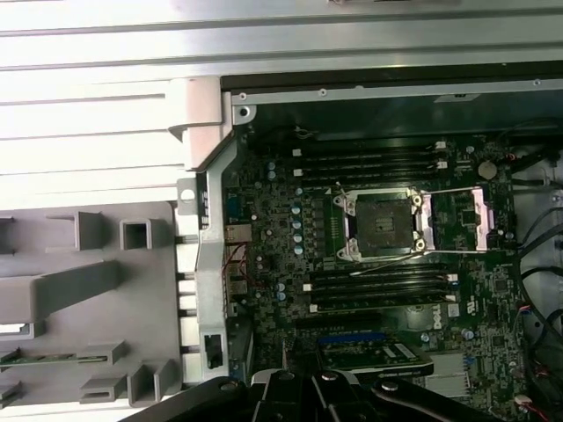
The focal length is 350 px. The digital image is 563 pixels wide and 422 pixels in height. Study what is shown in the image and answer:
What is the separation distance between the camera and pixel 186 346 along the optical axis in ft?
1.235

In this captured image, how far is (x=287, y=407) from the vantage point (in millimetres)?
90

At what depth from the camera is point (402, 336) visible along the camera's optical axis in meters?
0.361

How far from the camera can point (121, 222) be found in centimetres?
33.4

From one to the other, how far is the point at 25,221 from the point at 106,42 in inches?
8.51

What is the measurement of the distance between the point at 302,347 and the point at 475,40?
39.2cm

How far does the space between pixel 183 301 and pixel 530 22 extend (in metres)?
0.504

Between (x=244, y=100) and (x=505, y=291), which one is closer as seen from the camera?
(x=244, y=100)

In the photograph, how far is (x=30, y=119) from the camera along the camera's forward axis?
381 mm

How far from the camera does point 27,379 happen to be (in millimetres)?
366

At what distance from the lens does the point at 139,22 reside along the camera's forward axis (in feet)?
1.268

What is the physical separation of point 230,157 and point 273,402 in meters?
0.164

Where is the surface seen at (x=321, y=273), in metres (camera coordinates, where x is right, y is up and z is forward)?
(0.043, -0.061, 0.358)

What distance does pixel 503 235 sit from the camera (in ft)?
1.203

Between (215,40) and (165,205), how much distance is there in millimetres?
192

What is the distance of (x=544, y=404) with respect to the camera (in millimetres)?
352

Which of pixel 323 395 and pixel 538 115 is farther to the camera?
pixel 538 115

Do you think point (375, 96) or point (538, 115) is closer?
point (375, 96)

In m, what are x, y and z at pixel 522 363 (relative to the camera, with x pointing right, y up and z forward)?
(0.256, -0.157, 0.364)

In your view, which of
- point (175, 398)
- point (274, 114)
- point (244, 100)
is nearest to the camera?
point (175, 398)

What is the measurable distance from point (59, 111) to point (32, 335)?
0.790 feet

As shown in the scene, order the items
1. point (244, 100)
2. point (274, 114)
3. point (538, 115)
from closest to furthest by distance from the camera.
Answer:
point (244, 100) < point (274, 114) < point (538, 115)

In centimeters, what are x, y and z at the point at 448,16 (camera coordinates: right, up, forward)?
(19.3, 22.8, 39.6)
